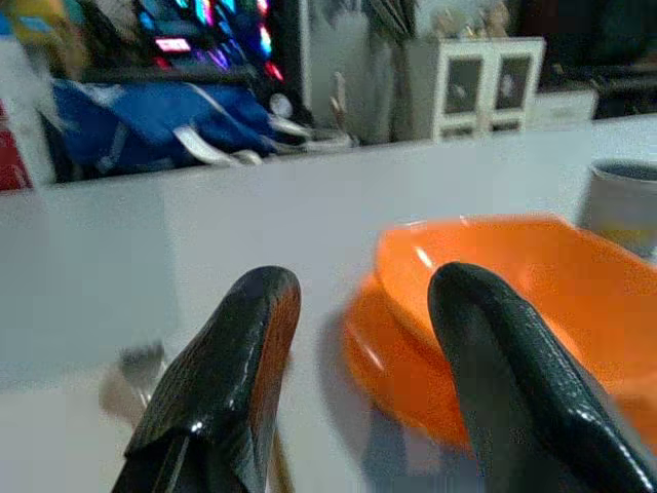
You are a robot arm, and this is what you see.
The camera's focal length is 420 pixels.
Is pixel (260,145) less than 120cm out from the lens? yes
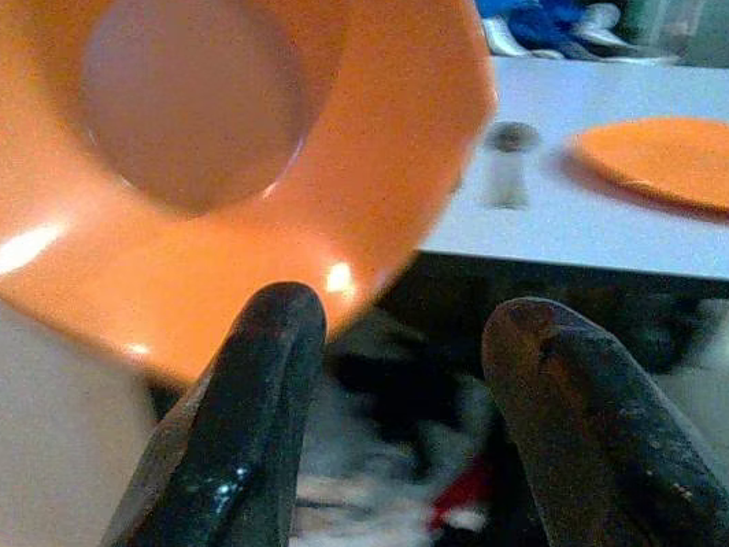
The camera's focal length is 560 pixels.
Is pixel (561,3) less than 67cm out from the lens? no
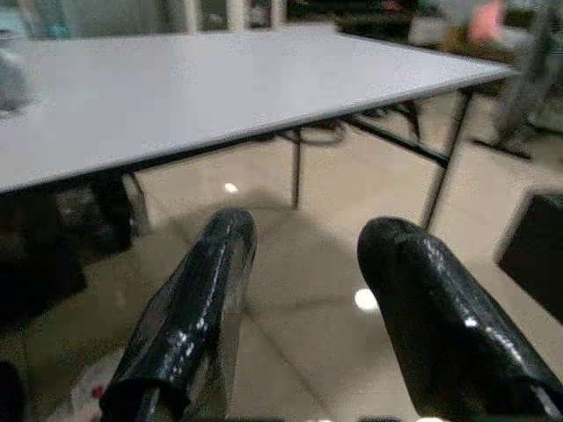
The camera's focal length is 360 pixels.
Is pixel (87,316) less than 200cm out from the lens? yes
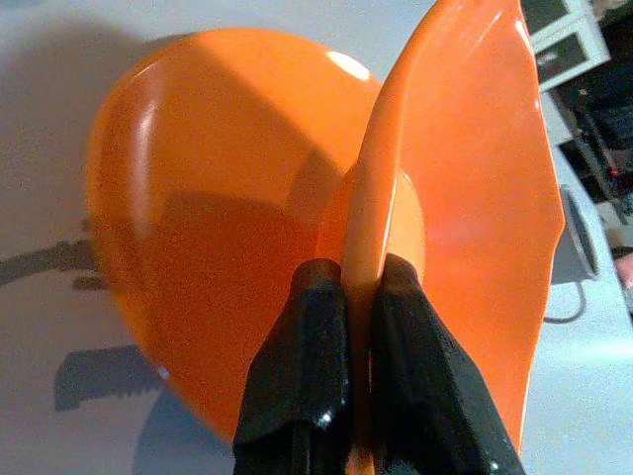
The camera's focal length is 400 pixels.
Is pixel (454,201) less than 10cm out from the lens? no
